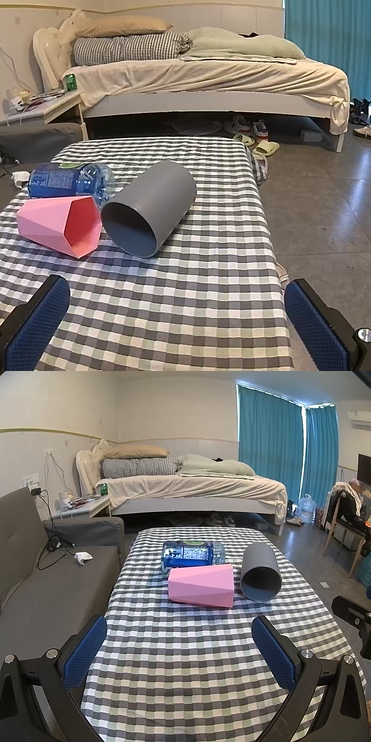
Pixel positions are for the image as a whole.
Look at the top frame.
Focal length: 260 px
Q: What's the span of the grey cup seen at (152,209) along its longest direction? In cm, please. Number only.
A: 11.8
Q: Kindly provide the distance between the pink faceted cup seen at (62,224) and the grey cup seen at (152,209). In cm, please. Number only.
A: 9.2
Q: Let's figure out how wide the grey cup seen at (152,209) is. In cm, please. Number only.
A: 6.7
